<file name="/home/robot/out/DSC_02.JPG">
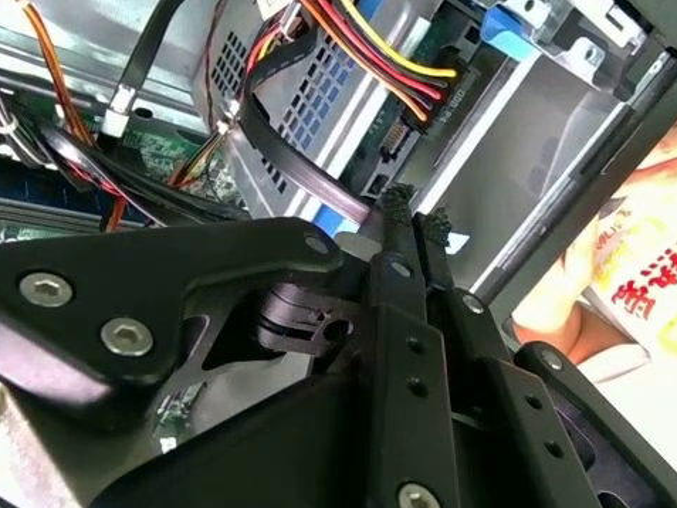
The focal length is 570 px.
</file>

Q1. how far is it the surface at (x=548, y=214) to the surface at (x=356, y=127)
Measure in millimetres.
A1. 86 mm

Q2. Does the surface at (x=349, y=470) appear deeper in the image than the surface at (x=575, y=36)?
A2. no

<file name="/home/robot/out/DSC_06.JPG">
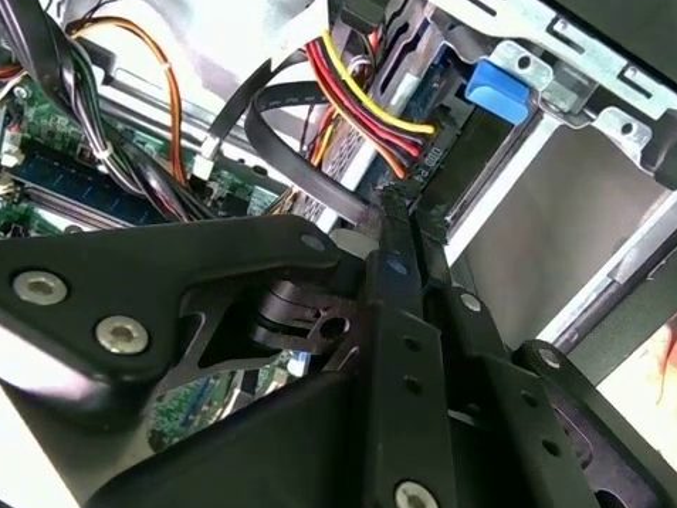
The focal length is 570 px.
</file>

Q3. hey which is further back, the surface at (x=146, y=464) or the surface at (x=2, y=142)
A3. the surface at (x=2, y=142)

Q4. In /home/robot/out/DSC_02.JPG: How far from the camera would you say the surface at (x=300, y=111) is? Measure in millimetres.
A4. 210 mm

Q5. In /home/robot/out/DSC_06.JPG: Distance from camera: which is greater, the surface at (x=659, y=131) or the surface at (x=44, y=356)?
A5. the surface at (x=659, y=131)

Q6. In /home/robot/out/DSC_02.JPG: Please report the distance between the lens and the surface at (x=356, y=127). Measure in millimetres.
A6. 180 mm

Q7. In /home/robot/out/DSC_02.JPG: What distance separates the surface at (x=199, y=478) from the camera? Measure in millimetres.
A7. 63 mm

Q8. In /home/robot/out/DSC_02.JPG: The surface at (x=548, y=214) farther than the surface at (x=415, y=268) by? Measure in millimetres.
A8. 87 mm

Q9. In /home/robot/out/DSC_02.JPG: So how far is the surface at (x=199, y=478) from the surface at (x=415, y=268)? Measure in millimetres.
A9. 76 mm

